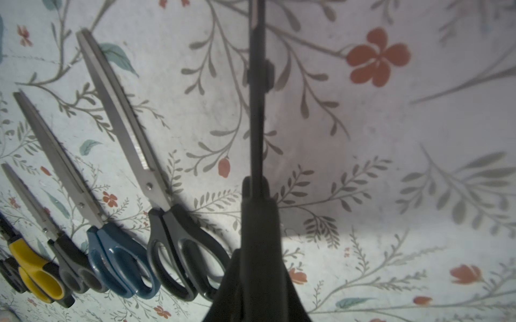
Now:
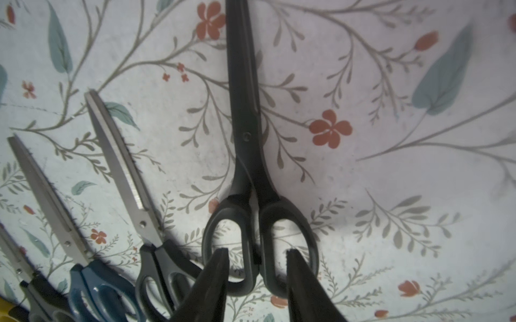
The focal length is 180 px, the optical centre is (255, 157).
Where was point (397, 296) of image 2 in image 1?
[446, 282]
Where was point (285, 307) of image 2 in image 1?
[303, 283]
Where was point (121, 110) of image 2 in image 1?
[117, 52]
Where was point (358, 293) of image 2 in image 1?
[395, 275]
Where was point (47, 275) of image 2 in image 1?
[70, 235]
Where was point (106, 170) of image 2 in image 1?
[109, 126]
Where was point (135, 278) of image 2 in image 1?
[146, 242]
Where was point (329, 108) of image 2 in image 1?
[378, 26]
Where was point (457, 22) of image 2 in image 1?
out of view
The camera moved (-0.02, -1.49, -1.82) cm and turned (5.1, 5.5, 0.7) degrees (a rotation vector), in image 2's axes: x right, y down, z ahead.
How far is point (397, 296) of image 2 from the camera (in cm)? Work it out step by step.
Same point in image 1: (446, 282)
Lens distortion: small, but non-square pixels can throw off triangulation
Estimated depth ≈ 11.2 cm
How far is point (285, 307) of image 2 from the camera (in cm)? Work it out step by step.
Same point in image 1: (303, 283)
Lens distortion: small, but non-square pixels can throw off triangulation
Estimated depth ≈ 12.9 cm
